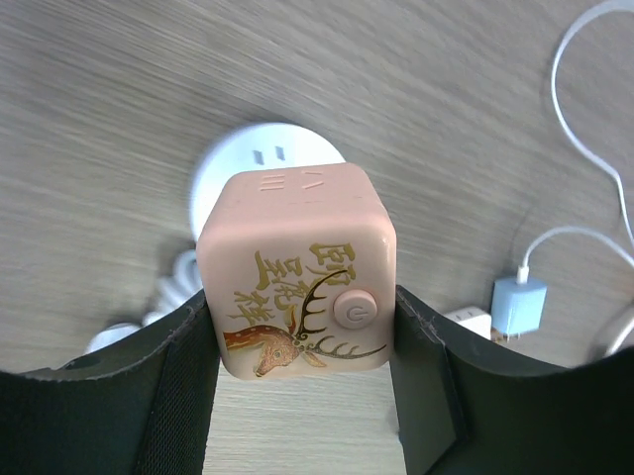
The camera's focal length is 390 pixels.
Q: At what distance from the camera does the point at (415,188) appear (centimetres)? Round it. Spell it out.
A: Twenty-nine centimetres.
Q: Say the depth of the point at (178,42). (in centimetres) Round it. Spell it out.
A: Twenty-one centimetres.
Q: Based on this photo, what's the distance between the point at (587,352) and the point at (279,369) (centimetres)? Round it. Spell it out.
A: Forty-five centimetres.
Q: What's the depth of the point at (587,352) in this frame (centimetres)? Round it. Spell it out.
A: Forty-three centimetres.
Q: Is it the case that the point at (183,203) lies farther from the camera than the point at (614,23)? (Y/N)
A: N.
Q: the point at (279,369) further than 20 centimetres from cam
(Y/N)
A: N.
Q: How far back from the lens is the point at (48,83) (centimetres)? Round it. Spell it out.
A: Twenty centimetres.
